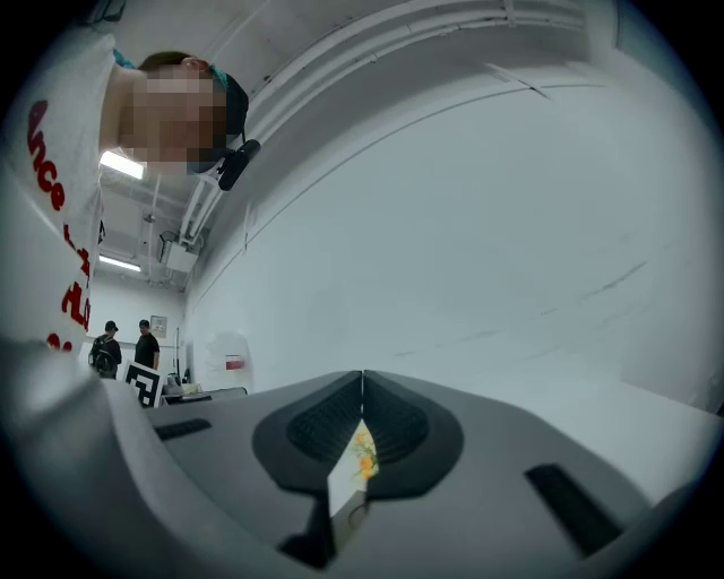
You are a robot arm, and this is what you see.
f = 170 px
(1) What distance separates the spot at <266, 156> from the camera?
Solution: 1.510 m or so.
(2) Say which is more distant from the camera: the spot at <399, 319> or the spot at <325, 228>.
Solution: The spot at <325, 228> is farther.
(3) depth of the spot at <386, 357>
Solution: It's 0.521 m away.
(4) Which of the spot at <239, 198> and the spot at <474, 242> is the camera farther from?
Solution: That would be the spot at <239, 198>.
